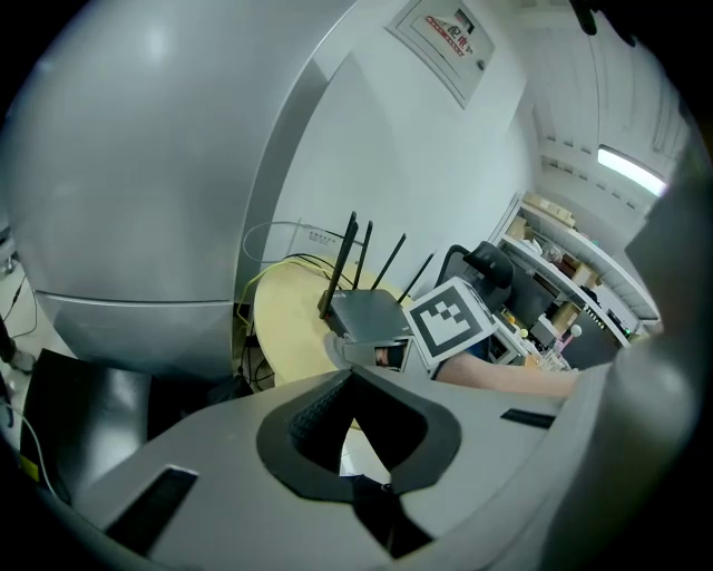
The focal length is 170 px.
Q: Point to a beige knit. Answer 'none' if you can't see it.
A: none
Q: Locate a router with one point. Answer 'none' if you can't see it.
A: (368,313)
Q: Report the point-to-point distance between the point at (330,272) and the point at (441,178). Measure in metres.
A: 0.705 m.
